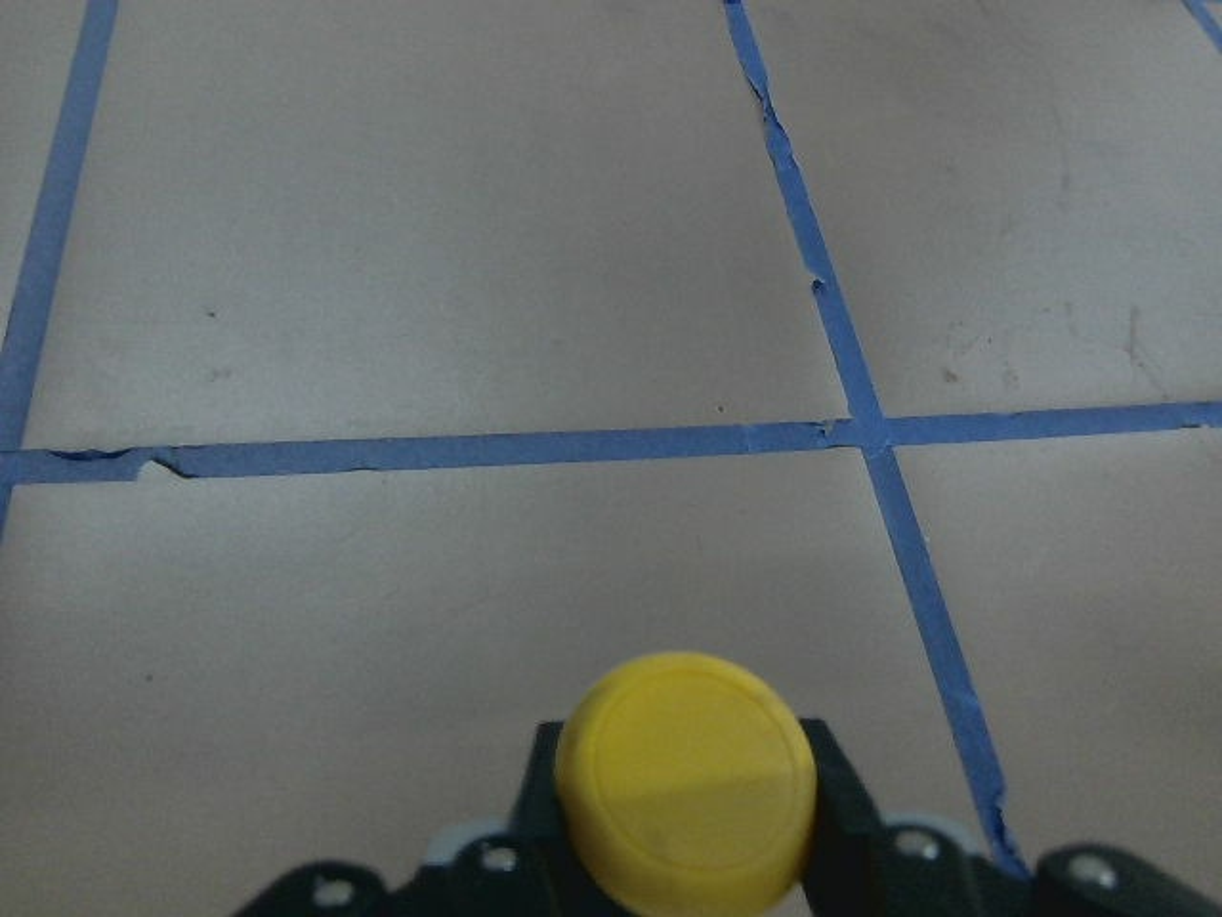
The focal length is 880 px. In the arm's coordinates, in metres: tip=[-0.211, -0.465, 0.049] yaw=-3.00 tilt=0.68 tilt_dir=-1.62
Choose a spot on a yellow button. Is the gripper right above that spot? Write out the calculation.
Yellow button: at (684, 763)
Spot straight below the gripper: (681, 784)
Error right in the image ≈ -0.004 m
Error up in the image ≈ 0.000 m
Image right, in the arm's axes = (cos(yaw), sin(yaw)) = (cos(-3.00), sin(-3.00)) = (-0.990, -0.141)
Image up, in the arm's axes = (-sin(yaw), cos(yaw)) = (0.141, -0.990)
Move = error right × image right + error up × image up = -0.004 × (-0.990, -0.141) + 0.000 × (0.141, -0.990) = (0.004, 0.001) m
Goal = tip + move = (-0.211, -0.465) + (0.004, 0.001) = (-0.207, -0.464) m
Length of the move = √(0.004² + 0.001²) = 0.004 m
Lined up (within 0.02 m)? 0.004 < 0.02, so yes
